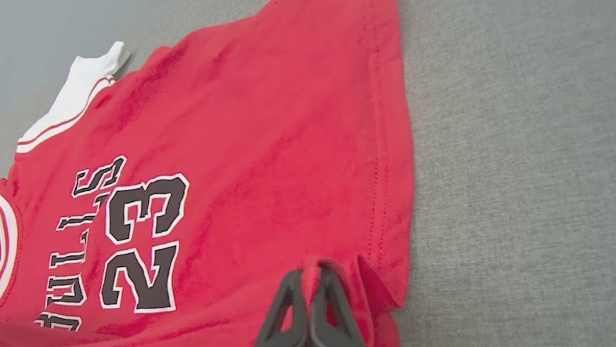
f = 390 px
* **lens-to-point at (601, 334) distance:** 10.9 cm
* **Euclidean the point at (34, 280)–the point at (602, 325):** 34.4 cm
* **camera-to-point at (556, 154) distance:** 14.3 cm
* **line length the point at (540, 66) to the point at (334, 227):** 10.6 cm
